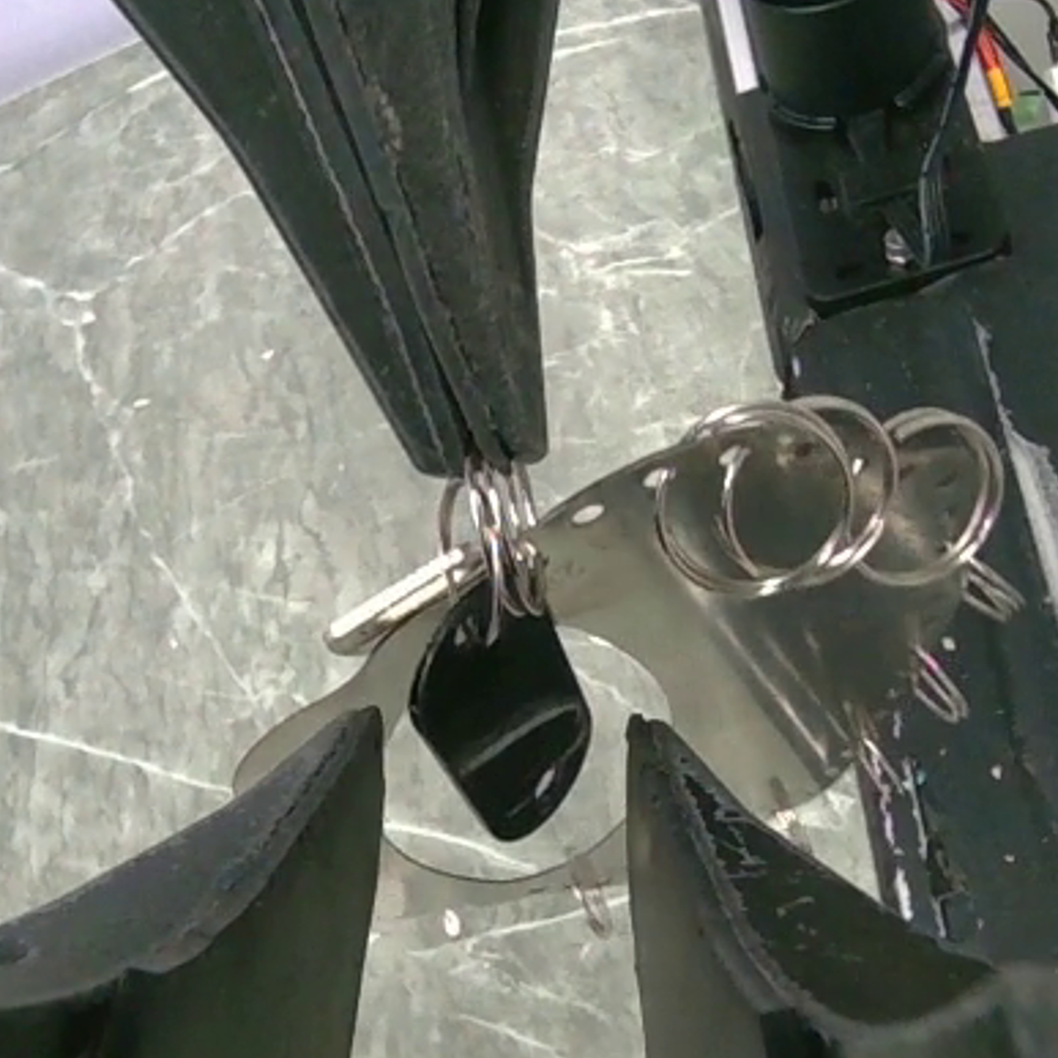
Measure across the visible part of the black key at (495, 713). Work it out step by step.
Real size ≈ 1.9 cm
Edges: (435, 757), (569, 662)
Size in the image = sqrt((569 - 435)^2 + (757 - 662)^2) = 164 px
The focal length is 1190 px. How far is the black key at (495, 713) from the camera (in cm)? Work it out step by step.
Depth = focal length * real size / size in the image = 1190 * 1.9 / 164 = 13.8 cm
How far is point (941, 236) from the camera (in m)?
0.397
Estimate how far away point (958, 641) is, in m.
0.353
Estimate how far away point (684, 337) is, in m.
0.435
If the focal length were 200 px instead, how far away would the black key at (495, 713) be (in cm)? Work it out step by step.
Depth = focal length * real size / size in the image = 200 * 1.9 / 164 = 2.3 cm
